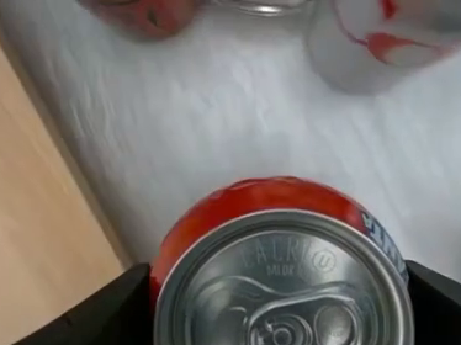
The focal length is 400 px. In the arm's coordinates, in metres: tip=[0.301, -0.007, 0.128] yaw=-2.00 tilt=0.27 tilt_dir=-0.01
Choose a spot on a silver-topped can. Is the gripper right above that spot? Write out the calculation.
Silver-topped can: pixel (282, 334)
Spot straight below the gripper: (275, 288)
Offset right in the image ~ 0.002 m
Offset up in the image ~ -0.001 m
Image right, in the arm's axes = (cos(yaw), sin(yaw)) = (cos(-2.00), sin(-2.00)) = (-0.416, -0.909)
Image up, in the arm's axes = (-sin(yaw), cos(yaw)) = (0.909, -0.416)
Move = offset right * image right + offset up * image up = 0.002 * (-0.416, -0.909) + (-0.001) * (0.909, -0.416) = (-0.002, -0.001) m
Target = tip + move = (0.301, -0.007) + (-0.002, -0.001) = (0.299, -0.008) m
Length of the move = sqrt((-0.002)**2 + (-0.001)**2) = 0.002 m
Lined up (within 0.02 m)? 0.002 < 0.02, so yes
